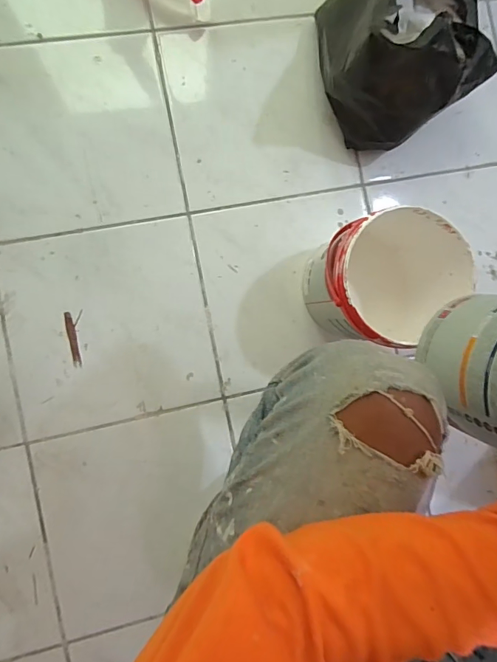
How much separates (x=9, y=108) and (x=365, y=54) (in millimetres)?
522

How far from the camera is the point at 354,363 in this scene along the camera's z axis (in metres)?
0.32

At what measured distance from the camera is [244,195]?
660 millimetres

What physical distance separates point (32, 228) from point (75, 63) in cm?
27.2

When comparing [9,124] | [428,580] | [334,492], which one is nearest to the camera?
[428,580]

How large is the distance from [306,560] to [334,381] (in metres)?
0.12

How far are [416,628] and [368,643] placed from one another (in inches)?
1.02

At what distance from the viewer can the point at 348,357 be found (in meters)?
0.33

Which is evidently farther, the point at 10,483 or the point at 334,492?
the point at 10,483

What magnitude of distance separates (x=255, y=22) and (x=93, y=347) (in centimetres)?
59.9

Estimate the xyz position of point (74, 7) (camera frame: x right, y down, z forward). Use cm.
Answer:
(-27.2, -50.8, 61.4)

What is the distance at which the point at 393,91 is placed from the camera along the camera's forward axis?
54.2 centimetres

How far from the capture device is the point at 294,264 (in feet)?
2.24

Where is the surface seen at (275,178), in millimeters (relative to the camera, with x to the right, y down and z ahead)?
(45, -253, 671)

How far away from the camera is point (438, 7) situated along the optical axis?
609 mm

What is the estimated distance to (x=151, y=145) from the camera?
0.65 meters

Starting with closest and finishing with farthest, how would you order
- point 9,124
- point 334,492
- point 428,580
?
point 428,580
point 334,492
point 9,124

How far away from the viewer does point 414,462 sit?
29.9 cm

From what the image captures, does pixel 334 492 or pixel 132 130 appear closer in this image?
pixel 334 492

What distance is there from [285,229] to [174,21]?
382mm

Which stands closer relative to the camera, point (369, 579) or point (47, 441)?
point (369, 579)

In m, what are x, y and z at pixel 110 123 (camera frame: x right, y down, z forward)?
(-0.219, -0.332, 0.639)

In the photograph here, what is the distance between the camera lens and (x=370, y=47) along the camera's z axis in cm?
50.3
